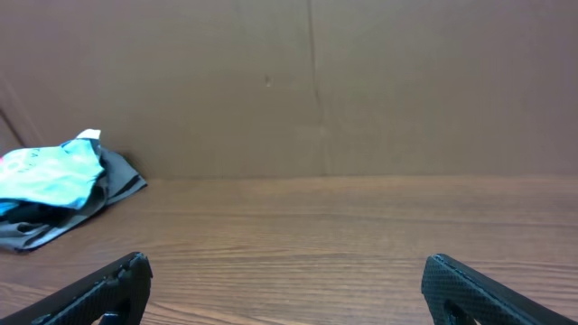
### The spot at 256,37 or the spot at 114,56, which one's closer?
The spot at 256,37

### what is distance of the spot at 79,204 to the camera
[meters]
Around 0.578 metres

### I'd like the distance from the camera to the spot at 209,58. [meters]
Around 0.616 metres

